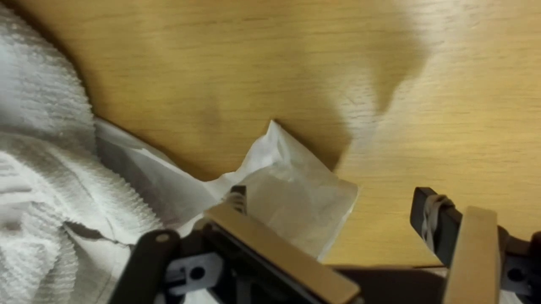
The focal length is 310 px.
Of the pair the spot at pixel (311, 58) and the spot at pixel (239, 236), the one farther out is the spot at pixel (311, 58).
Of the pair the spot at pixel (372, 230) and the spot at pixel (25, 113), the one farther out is the spot at pixel (372, 230).
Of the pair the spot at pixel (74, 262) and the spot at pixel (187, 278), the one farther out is the spot at pixel (74, 262).
